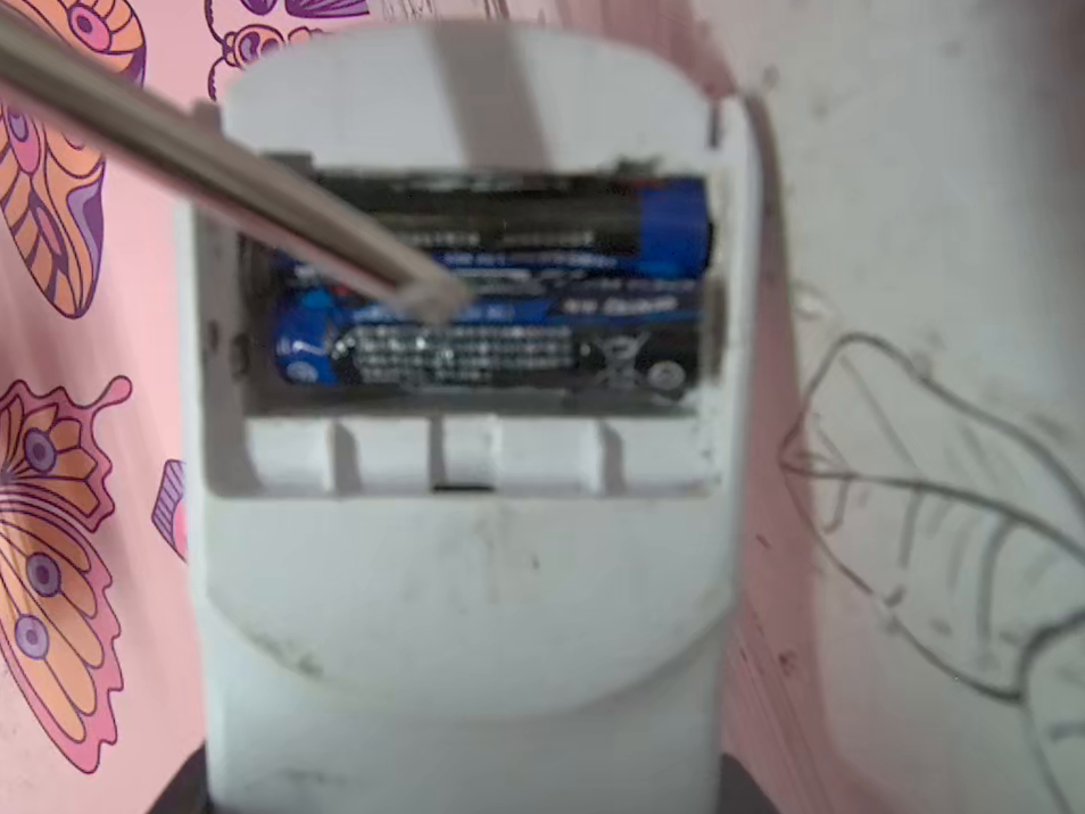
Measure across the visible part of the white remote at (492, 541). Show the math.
Real size ≈ 5.3 cm
Edge pixels: (190, 541), (739, 541)
Apparent size = 739 - 190 = 549 px
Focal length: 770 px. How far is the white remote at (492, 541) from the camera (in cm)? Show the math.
Distance from the camera = focal length × real size / apparent size = 770 × 5.3 / 549 = 7.4 cm
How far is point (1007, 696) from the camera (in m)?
0.061
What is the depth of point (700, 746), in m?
0.078
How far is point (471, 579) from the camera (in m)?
0.075
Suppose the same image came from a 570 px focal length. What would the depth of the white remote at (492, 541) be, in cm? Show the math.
Distance from the camera = focal length × real size / apparent size = 570 × 5.3 / 549 = 5.5 cm
